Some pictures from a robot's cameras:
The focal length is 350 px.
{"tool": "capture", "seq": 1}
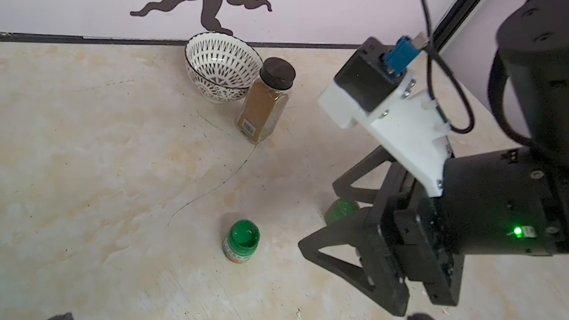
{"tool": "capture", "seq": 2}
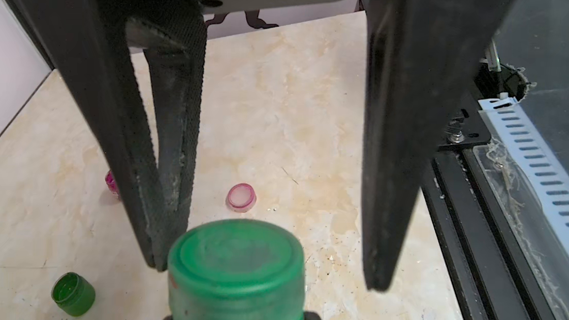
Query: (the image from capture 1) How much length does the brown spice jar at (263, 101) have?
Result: 10.8 cm.
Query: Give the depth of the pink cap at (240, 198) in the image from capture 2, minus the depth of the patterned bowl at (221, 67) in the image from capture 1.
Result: -10.4 cm.
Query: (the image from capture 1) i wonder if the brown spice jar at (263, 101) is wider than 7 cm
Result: No.
